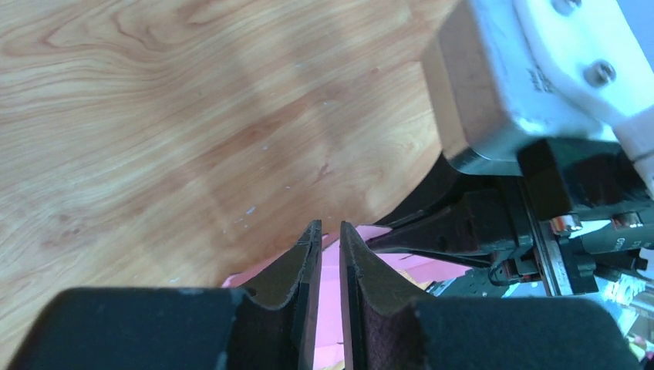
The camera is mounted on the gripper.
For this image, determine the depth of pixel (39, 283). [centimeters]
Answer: Pixel (39, 283) has a depth from the camera of 21.5 centimeters.
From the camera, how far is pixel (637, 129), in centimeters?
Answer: The estimated depth of pixel (637, 129) from the camera is 6.3 centimeters.
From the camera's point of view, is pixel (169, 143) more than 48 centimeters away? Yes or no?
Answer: no
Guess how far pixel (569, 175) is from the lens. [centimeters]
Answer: The z-distance from the camera to pixel (569, 175) is 7.0 centimeters.
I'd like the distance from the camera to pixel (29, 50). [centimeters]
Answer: Pixel (29, 50) appears at a camera distance of 19.6 centimeters.
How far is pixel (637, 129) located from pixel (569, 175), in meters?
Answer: distance from pixel (637, 129) to pixel (569, 175) is roughly 0.014 meters
